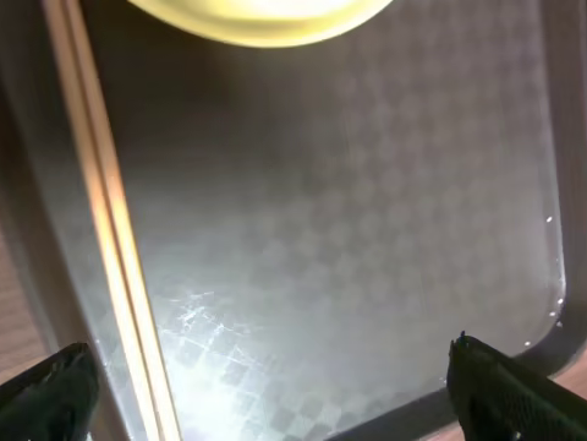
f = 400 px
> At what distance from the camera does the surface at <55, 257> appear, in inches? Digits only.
6.4
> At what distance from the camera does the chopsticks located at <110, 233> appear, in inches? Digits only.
6.4
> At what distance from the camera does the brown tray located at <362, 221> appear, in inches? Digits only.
8.3
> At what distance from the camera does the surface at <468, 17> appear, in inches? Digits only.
8.4
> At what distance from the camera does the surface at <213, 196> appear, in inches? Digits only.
7.1
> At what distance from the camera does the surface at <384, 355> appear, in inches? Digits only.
9.0
